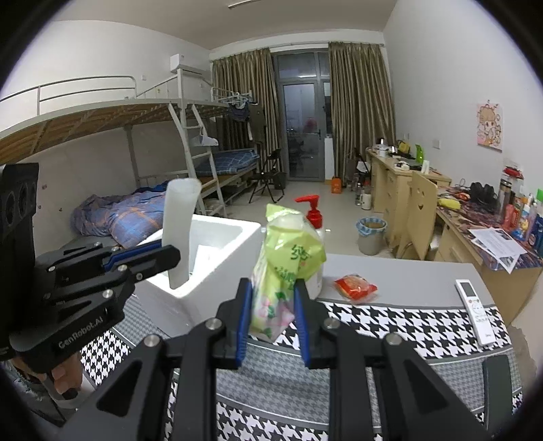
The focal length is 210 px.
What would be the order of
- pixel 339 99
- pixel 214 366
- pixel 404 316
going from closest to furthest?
pixel 214 366, pixel 404 316, pixel 339 99

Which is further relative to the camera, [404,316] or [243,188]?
[243,188]

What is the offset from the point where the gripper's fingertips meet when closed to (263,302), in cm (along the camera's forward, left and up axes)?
(-2.4, 0.6, -0.1)

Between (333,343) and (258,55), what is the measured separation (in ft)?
13.962

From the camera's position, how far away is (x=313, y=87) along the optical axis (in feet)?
9.993

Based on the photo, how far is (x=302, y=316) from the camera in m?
0.086

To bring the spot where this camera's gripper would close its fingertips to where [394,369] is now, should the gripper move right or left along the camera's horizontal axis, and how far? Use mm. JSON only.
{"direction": "right", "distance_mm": 39}

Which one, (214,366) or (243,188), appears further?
(243,188)

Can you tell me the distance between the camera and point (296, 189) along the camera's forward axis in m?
3.536

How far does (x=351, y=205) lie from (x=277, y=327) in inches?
113.43

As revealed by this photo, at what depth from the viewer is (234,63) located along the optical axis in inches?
117.51

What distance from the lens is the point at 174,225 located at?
0.435ft

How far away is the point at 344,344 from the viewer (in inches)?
2.54

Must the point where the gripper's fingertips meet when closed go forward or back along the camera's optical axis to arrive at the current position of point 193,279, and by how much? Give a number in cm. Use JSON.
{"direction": "forward", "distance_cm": 8.4}

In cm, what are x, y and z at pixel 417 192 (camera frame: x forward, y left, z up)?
(93.4, -80.9, 21.6)

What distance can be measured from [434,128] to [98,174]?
3.594m

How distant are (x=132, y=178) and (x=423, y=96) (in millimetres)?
3615

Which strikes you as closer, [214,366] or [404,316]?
[214,366]

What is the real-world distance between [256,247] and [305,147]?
3719 millimetres

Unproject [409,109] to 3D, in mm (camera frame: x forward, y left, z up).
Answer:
(1997, -1856, 1653)

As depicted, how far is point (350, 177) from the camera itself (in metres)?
3.147

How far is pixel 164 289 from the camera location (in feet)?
0.652

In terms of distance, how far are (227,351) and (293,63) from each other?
166.44 inches

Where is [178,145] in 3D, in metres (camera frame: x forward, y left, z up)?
(2.865, 1.487, 1.366)

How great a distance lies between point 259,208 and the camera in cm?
283.7

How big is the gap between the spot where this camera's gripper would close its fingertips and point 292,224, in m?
0.044

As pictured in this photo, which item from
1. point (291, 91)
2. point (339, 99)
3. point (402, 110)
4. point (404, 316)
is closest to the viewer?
point (404, 316)
